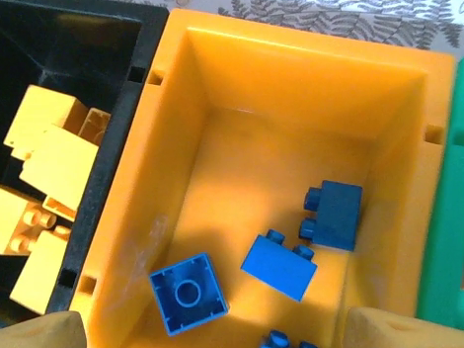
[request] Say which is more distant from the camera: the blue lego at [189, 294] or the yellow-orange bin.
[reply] the yellow-orange bin
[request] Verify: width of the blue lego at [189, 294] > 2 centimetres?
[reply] yes
